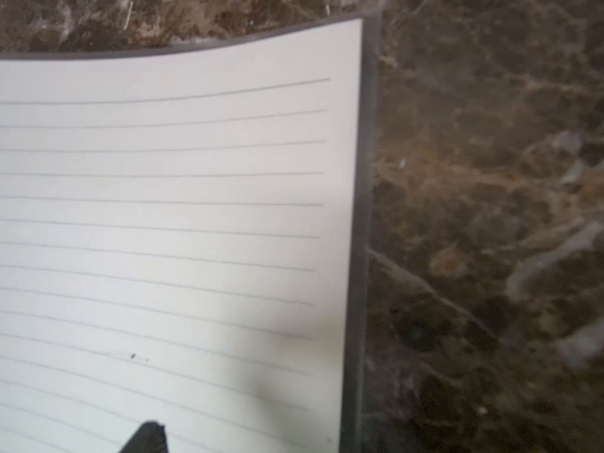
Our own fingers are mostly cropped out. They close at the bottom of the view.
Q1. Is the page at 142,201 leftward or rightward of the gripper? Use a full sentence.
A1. To reach the page at 142,201, the hand has to go left.

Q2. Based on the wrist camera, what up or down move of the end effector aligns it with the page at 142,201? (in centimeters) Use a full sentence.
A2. The up/down move of the end effector in its own frame that lines it up with the page at 142,201 is 2.5 cm up.

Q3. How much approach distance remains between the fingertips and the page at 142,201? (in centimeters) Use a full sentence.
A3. Only counting the approach direction, the page at 142,201 is forward of the fingertip plane by 7.3 cm.

